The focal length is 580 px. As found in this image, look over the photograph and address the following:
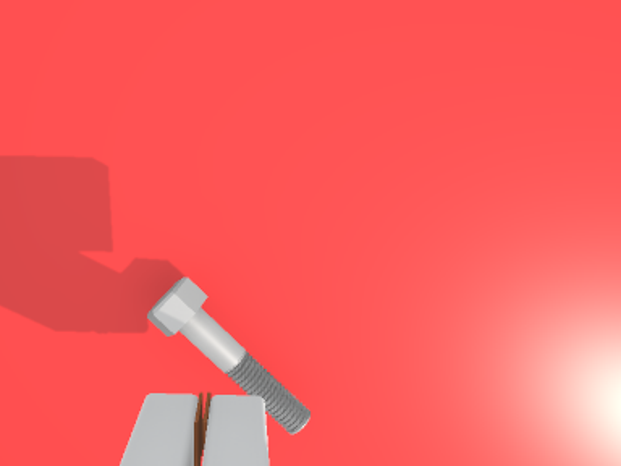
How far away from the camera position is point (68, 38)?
0.166m

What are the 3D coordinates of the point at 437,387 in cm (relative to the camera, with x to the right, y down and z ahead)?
(4.1, 5.1, 19.2)

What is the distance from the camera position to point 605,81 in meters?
0.185

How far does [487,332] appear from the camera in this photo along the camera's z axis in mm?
192

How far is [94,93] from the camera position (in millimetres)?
169

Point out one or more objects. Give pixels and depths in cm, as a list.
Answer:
- bolt (225, 351): 17.0 cm

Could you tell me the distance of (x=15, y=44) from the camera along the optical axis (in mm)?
164

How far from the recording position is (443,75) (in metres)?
0.180

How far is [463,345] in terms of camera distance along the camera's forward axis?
7.53 inches

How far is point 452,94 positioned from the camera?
0.181 metres

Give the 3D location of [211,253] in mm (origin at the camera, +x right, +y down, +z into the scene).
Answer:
(-31, 6, 179)
